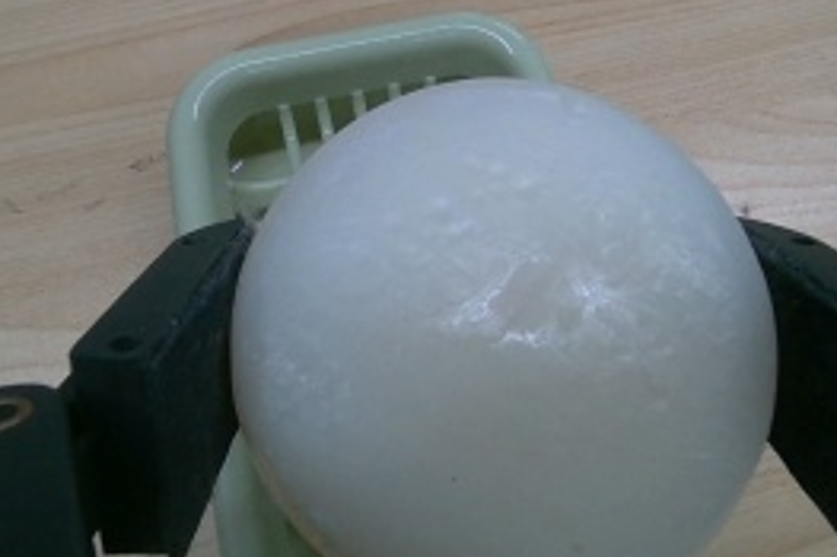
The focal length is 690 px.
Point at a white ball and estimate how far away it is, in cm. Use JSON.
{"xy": [504, 329], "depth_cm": 7.1}
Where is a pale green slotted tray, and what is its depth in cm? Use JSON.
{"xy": [265, 103], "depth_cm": 15.8}
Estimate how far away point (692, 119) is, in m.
0.185
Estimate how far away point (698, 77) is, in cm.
18.9
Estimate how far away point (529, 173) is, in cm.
7.7
